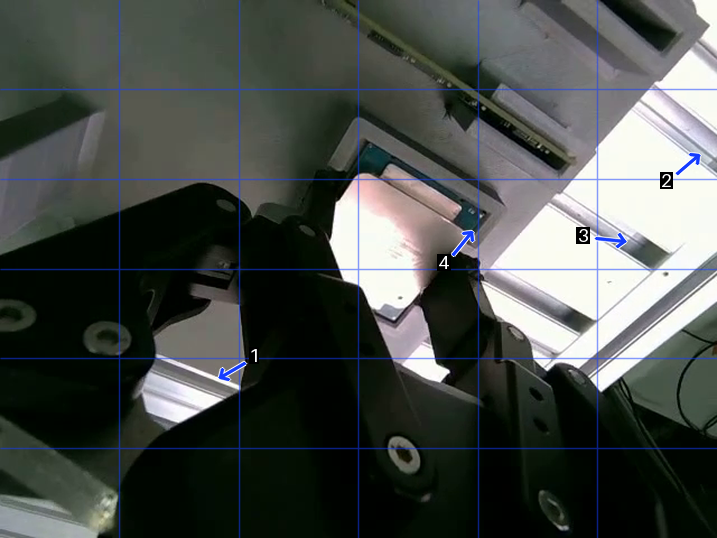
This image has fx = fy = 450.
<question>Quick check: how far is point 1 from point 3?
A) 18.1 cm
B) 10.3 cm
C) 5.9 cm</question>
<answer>A</answer>
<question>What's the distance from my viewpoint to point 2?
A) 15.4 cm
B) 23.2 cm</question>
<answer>A</answer>
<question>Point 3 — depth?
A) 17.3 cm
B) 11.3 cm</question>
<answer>A</answer>
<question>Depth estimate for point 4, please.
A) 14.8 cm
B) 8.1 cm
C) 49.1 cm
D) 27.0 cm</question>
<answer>A</answer>
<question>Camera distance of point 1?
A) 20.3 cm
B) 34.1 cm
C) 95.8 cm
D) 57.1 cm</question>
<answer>A</answer>
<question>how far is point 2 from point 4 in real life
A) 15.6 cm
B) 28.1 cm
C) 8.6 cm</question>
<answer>C</answer>
